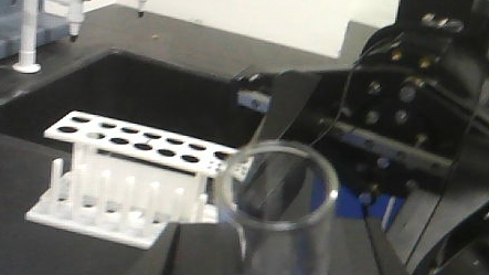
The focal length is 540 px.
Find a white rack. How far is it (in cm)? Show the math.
Pixel: (125, 170)
Opposite edges: (52, 165), (208, 202)
Span in the image = √((208 − 52)² + (202 − 165)²) = 160 px
Real span ≈ 17.3 cm
Distance = focal length × real span / span in the image = 540 × 17.3 / 160 = 58.4 cm
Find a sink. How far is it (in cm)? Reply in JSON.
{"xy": [153, 90], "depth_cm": 124.2}
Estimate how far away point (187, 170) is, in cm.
61.7
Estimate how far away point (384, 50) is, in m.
0.260
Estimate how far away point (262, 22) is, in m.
1.628
